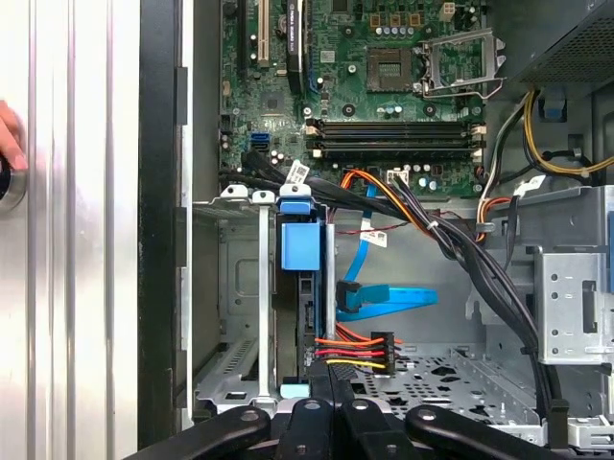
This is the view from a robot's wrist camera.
The camera depth at the disk seen at (299, 288) is 216 mm.
A string stretched from the red-yellow-black power connector seen at (357, 350) to the disk seen at (299, 288) would measure 47 mm.
From the surface at (605, 232) to the surface at (441, 413) it is 164 mm.
Looking at the surface at (70, 425) and the red-yellow-black power connector seen at (357, 350), the one further back is the surface at (70, 425).
